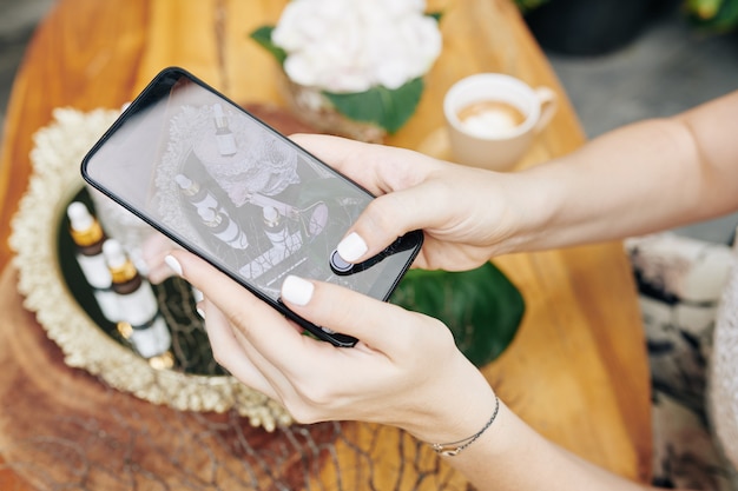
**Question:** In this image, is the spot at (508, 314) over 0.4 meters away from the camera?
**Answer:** Yes.

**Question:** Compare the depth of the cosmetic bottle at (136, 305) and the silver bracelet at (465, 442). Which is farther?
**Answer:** Looks like the cosmetic bottle.

